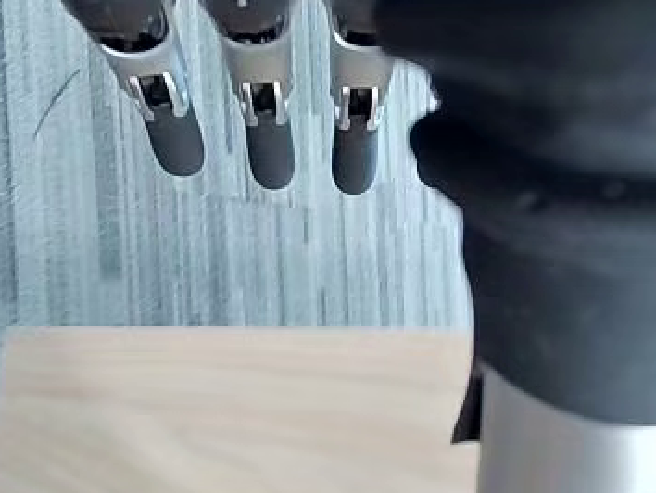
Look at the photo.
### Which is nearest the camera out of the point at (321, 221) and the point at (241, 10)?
The point at (241, 10).

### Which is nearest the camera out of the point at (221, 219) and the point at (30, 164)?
The point at (30, 164).

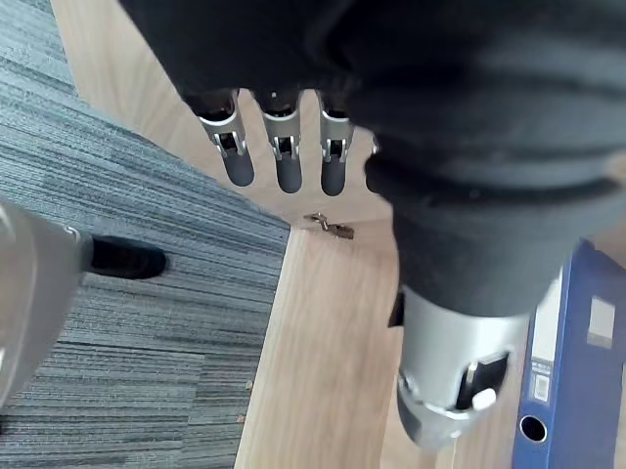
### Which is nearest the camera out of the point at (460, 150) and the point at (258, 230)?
The point at (460, 150).

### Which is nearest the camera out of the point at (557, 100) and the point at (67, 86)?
The point at (557, 100).

